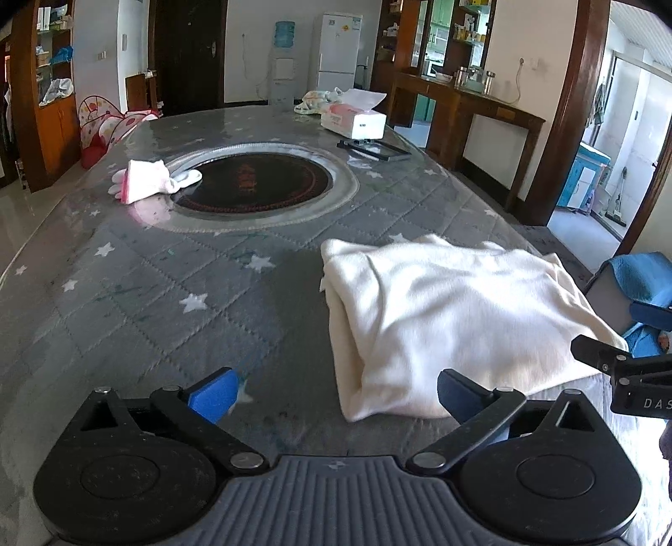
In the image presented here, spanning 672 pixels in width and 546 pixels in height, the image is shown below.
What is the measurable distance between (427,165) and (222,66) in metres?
4.117

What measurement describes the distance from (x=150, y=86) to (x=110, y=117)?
82.0 centimetres

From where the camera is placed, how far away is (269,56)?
3.111 metres

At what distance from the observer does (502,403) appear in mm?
83

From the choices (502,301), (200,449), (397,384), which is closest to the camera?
(200,449)

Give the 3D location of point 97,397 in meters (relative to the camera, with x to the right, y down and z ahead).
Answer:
(-0.078, 0.033, 0.075)

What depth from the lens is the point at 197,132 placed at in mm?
588

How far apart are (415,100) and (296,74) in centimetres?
155.7

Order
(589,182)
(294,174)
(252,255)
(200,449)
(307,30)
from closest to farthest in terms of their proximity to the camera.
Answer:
(200,449) → (252,255) → (294,174) → (589,182) → (307,30)

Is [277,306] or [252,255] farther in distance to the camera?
[252,255]

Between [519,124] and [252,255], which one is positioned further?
[519,124]

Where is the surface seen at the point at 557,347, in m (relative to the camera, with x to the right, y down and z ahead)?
(0.166, 0.039, 0.192)

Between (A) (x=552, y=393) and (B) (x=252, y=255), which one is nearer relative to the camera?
(A) (x=552, y=393)

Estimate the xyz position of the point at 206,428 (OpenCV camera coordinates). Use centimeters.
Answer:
(-3.5, 3.5, 7.2)

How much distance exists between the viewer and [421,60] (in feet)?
9.832

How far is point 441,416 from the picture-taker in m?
0.174

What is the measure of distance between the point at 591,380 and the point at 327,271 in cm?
25.6

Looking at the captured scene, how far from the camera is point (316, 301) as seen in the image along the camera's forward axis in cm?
24.2

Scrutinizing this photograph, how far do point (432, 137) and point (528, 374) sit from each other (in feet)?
9.822

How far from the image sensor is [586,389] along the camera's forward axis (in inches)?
7.80

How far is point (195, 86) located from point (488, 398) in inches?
180.95

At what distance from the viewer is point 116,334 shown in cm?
19.5

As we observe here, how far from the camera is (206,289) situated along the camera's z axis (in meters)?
0.240
